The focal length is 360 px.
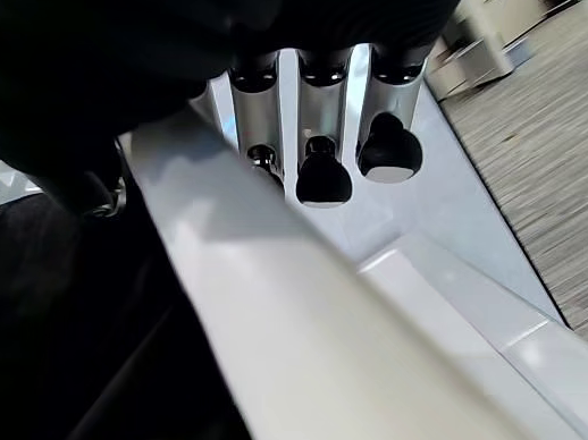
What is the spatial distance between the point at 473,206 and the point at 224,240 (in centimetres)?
46.1

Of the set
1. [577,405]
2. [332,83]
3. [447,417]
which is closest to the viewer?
[447,417]

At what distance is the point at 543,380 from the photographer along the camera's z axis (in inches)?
6.07

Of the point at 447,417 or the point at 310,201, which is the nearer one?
the point at 447,417

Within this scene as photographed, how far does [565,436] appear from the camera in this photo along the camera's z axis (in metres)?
0.137

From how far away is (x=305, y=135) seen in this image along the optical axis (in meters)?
0.124

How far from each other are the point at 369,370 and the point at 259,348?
20mm

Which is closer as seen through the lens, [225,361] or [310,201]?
[225,361]

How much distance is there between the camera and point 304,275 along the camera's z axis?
7.0 centimetres

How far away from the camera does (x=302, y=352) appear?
63 millimetres

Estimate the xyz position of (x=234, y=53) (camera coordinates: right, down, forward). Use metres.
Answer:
(-0.011, -0.031, 0.071)

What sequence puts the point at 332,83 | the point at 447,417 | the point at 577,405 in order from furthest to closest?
the point at 577,405 > the point at 332,83 > the point at 447,417

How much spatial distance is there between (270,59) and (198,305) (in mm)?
58

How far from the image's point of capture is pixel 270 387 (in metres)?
0.063

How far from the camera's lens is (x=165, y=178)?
0.080m

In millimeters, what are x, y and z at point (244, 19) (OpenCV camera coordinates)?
(-8, -33, 63)

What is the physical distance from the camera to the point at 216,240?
0.242 ft

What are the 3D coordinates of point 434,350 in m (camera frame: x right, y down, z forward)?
(0.027, 0.026, 0.069)

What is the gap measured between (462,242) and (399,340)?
0.437m

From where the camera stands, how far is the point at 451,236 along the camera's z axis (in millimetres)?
462

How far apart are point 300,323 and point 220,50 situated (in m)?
0.052

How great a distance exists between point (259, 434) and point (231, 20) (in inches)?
2.84
